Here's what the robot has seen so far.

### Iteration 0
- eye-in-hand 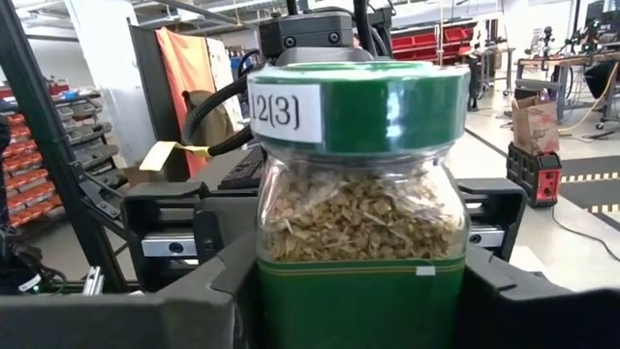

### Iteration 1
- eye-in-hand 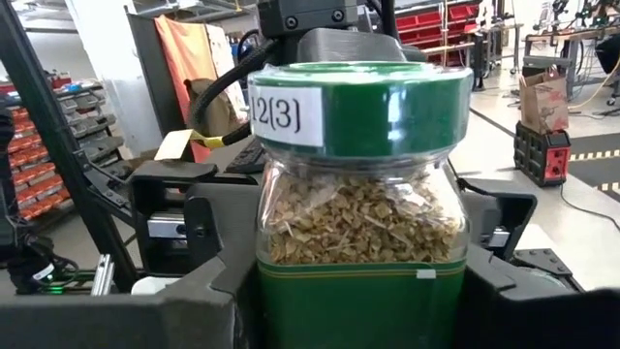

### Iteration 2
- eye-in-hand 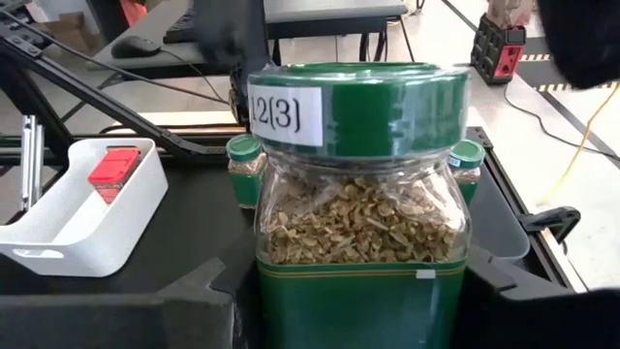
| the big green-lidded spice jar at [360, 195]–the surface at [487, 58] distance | 2.683 m |
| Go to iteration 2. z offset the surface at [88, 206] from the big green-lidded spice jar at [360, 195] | 0.417 m |
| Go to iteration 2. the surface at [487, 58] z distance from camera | 2.277 m |
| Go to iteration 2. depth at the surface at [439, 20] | 3.276 m |
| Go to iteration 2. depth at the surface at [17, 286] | 0.398 m |
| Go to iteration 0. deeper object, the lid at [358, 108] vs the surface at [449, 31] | The surface at [449, 31] |
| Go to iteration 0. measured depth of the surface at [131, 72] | 3.297 m |
